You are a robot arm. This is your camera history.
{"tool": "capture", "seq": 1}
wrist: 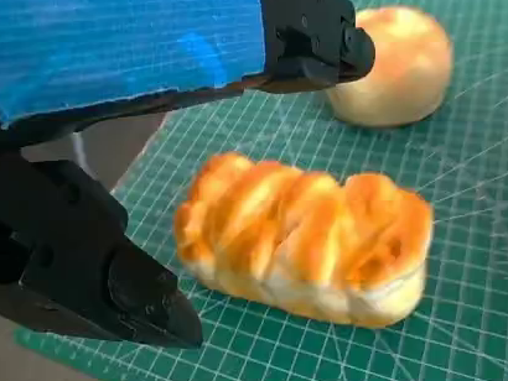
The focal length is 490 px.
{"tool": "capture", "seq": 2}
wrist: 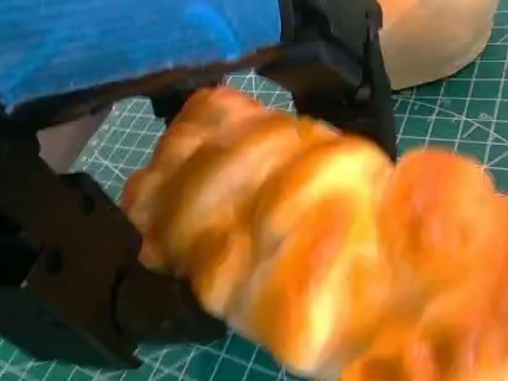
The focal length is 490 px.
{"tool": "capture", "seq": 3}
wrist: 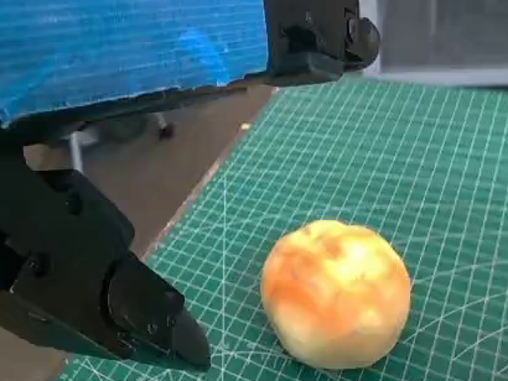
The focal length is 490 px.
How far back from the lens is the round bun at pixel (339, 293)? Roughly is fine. 230 mm.
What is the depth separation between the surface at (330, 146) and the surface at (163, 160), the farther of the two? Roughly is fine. 1249 mm.
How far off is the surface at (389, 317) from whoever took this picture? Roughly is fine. 230 mm.
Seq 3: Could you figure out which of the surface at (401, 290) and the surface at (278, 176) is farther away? The surface at (278, 176).
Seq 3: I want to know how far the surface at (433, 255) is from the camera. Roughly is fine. 284 mm.
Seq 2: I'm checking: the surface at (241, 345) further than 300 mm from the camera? No.
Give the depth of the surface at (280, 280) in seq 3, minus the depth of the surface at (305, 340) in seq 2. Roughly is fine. 157 mm.
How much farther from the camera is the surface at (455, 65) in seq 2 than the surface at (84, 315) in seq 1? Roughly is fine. 83 mm.
